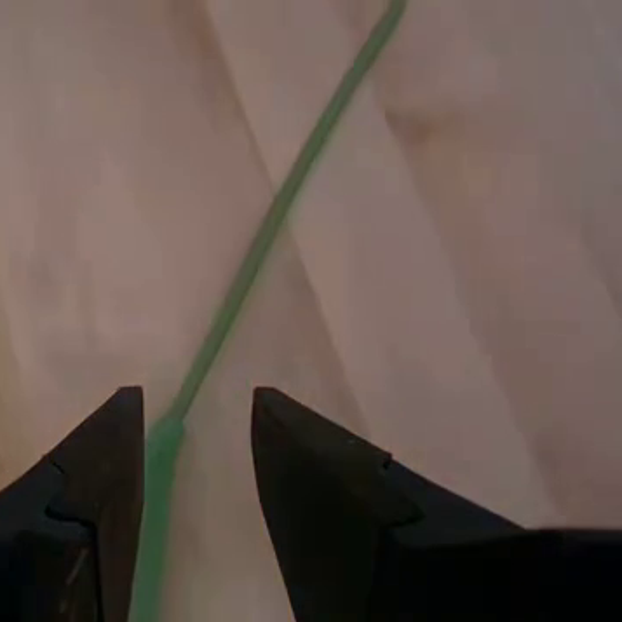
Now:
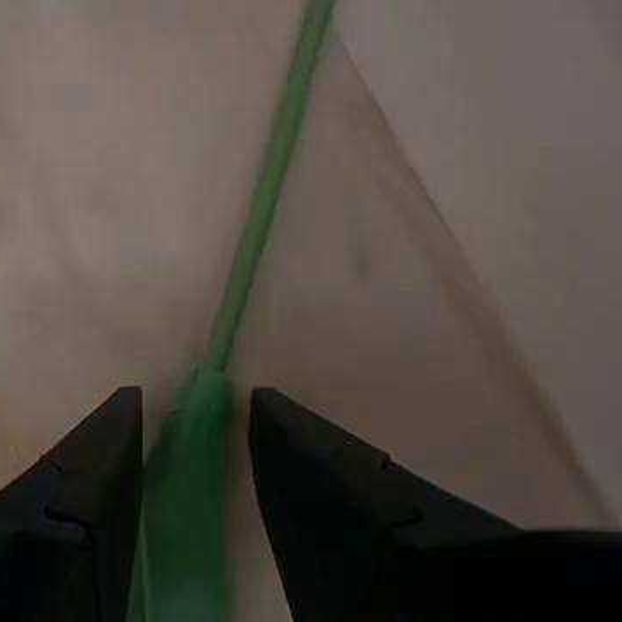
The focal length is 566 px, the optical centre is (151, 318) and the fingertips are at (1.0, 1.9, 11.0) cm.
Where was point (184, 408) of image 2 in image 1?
[150, 446]
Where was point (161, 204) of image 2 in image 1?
[159, 300]
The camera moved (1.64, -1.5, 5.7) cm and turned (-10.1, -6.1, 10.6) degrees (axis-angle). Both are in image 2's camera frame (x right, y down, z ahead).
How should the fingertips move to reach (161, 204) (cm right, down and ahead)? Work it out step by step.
In image 1: (159, 300)
Lens distortion: small
Without the rotation = (159, 300) rotated by (10.1, 6.1, -10.6) degrees = (207, 192)
Parallax in x = 207 - 161 = 46 px
Pixels from centre = 207 - 151 = 56 px
Depth = (focal length · move right - pixels from centre · move ahead) / parallax = (566 · 1.64 - 56 · 5.7) / 46 = (928.24 - 319.2) / 46 = 609.04 / 46 = 13.2 cm
Right of the camera = (x - centre x) · depth / focal length = (161 - 151) · 13.2 / 566 = 0.2 cm
Down from the camera = (y - centre y) · depth / focal length = (204 - 318) · 13.2 / 566 = -2.7 cm
Offset = (right, down, depth) - fingertips = (0.2, -2.7, 13.2) - (1.0, 1.9, 11.0) = (-0.8, -4.6, 2.2) cm
Between the fingers? no
